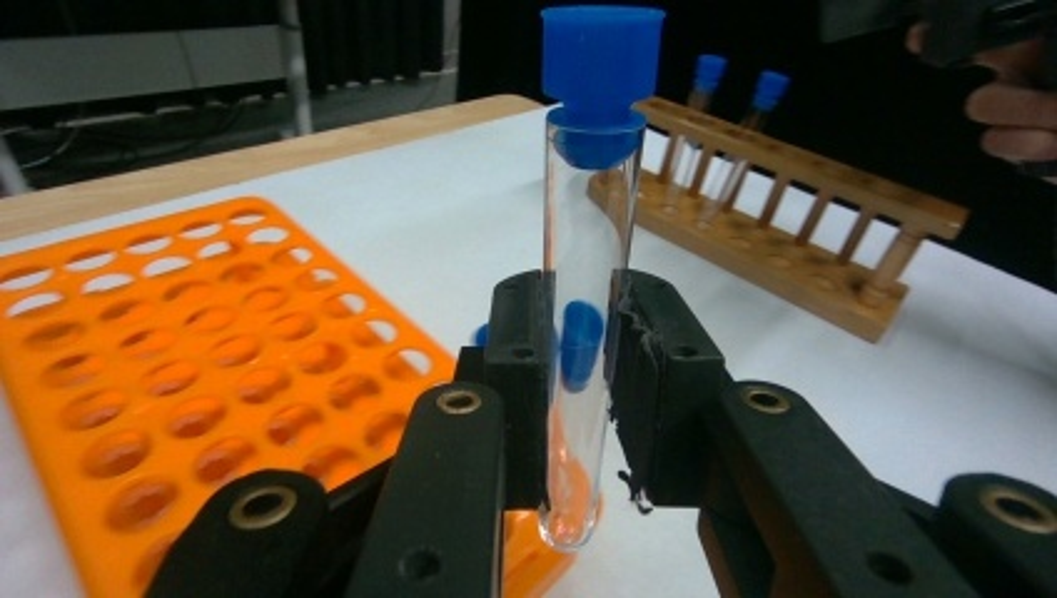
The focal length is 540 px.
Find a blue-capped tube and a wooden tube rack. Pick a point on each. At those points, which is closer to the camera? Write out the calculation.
Blue-capped tube: at (599, 38), depth ≈ 6.3 cm
Wooden tube rack: at (853, 292), depth ≈ 35.6 cm
Depths: 6.3 < 35.6
Answer: blue-capped tube
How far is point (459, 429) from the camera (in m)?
0.066
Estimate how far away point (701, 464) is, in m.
0.079
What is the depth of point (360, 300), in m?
0.238
